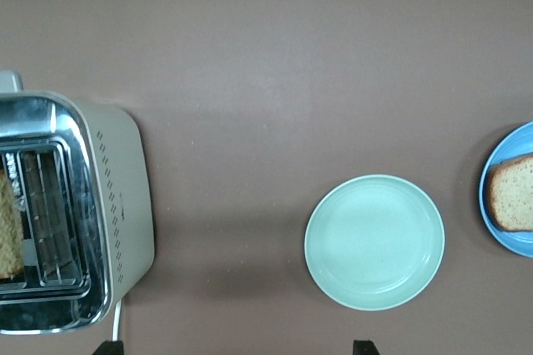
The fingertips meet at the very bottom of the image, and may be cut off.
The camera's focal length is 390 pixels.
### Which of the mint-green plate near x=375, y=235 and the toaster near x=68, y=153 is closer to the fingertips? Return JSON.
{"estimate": "toaster"}

